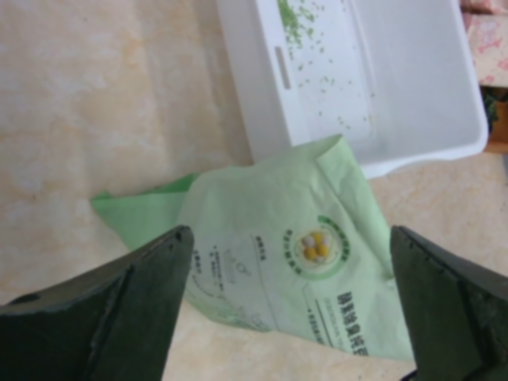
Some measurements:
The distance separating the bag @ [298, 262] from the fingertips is 0.090 metres.
